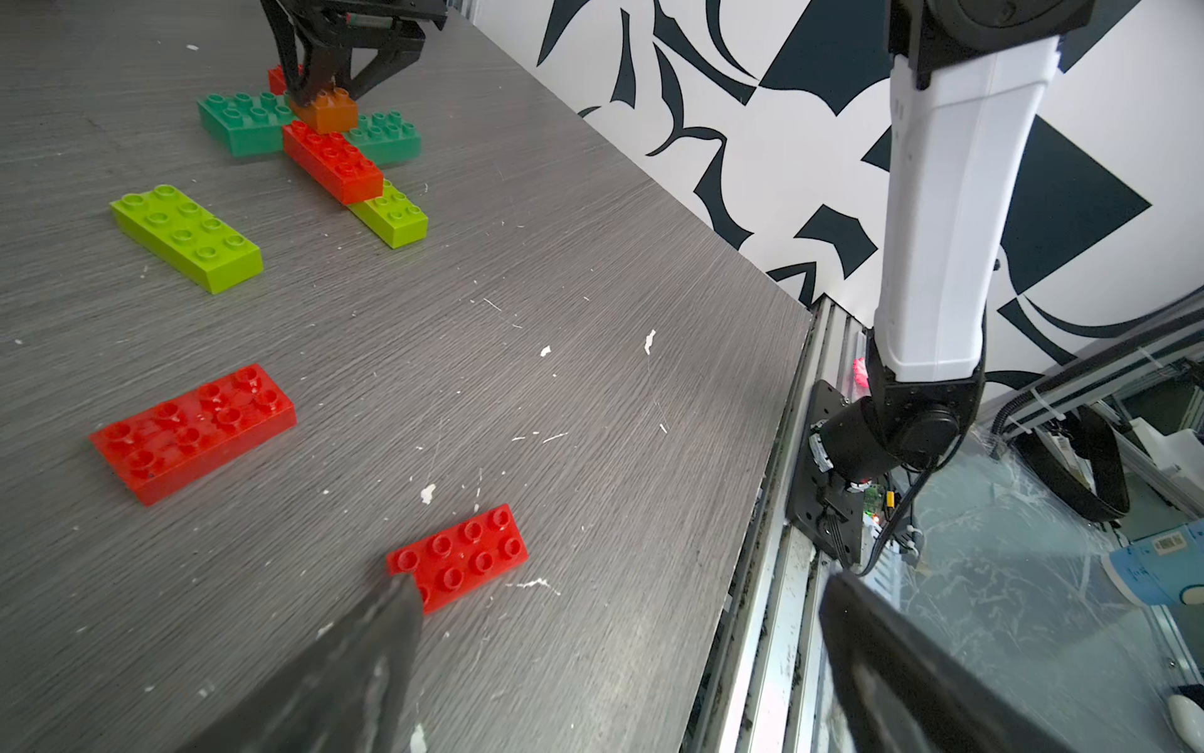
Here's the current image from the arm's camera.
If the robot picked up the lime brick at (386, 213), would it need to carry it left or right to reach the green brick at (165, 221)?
left
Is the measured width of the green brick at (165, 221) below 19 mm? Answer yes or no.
no
